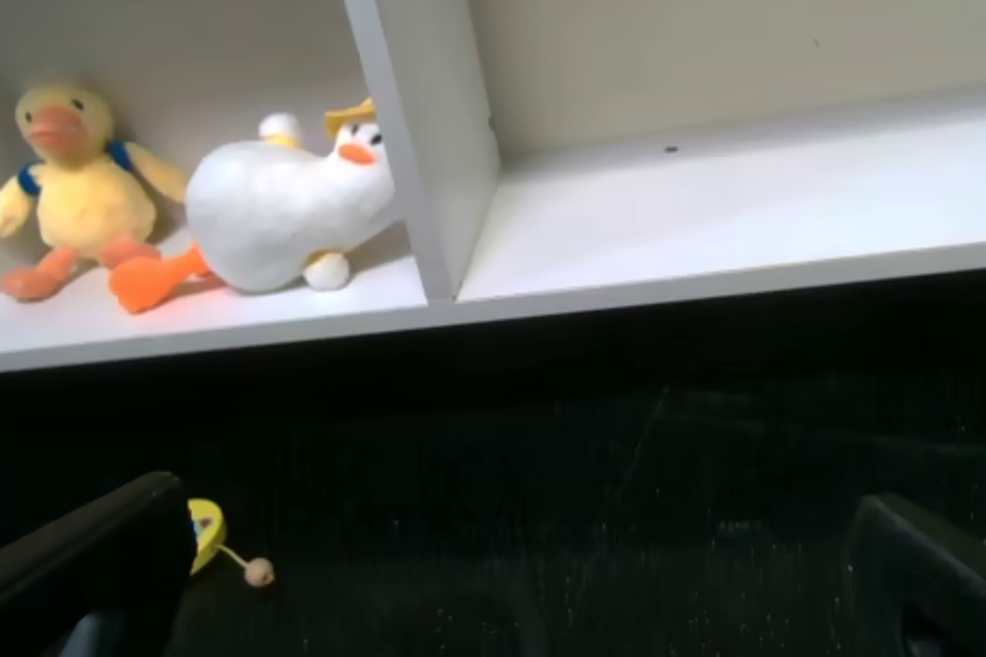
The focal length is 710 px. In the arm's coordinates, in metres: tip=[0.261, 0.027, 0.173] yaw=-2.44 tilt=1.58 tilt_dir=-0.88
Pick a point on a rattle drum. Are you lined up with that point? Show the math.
Rattle drum: at (212, 526)
Where the gripper would land if lowered straight down: below the picture
Offset right in the picture ≈ -0.192 m
Offset up in the picture ≈ 0.170 m
Picture right, in the arm's axes = (cos(yaw), sin(yaw)) = (cos(-2.44), sin(-2.44)) = (-0.764, -0.645)
Picture up, in the arm's axes = (-sin(yaw), cos(yaw)) = (0.645, -0.764)
Move = offset right × picture right + offset up × picture up = -0.192 × (-0.764, -0.645) + 0.170 × (0.645, -0.764) = (0.256, -0.006) m
Goal = tip + move = (0.261, 0.027) + (0.256, -0.006) = (0.517, 0.021) m
Distance to move = √(0.256² + (-0.006)²) = 0.256 m
Lined up (within 0.02 m)? 0.256 ≥ 0.02, so no
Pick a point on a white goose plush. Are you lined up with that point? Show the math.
White goose plush: at (285, 207)
Where the gripper would land if lowered straight down: below the picture
Offset right in the picture ≈ -0.129 m
Offset up in the picture ≈ 0.238 m
Picture right, in the arm's axes = (cos(yaw), sin(yaw)) = (cos(-2.44), sin(-2.44)) = (-0.764, -0.645)
Picture up, in the arm's axes = (-sin(yaw), cos(yaw)) = (0.645, -0.764)
Move = offset right × picture right + offset up × picture up = -0.129 × (-0.764, -0.645) + 0.238 × (0.645, -0.764) = (0.252, -0.099) m
Goal = tip + move = (0.261, 0.027) + (0.252, -0.099) = (0.513, -0.072) m
Distance to move = √(0.252² + (-0.099)²) = 0.271 m
Lined up (within 0.02 m)? 0.271 ≥ 0.02, so no
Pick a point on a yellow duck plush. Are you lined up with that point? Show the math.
Yellow duck plush: at (72, 188)
Where the gripper would land if lowered straight down: below the picture
Offset right in the picture ≈ -0.289 m
Offset up in the picture ≈ 0.321 m
Picture right, in the arm's axes = (cos(yaw), sin(yaw)) = (cos(-2.44), sin(-2.44)) = (-0.764, -0.645)
Picture up, in the arm's axes = (-sin(yaw), cos(yaw)) = (0.645, -0.764)
Move = offset right × picture right + offset up × picture up = -0.289 × (-0.764, -0.645) + 0.321 × (0.645, -0.764) = (0.428, -0.059) m
Goal = tip + move = (0.261, 0.027) + (0.428, -0.059) = (0.689, -0.032) m
Distance to move = √(0.428² + (-0.059)²) = 0.432 m
Lined up (within 0.02 m)? 0.432 ≥ 0.02, so no
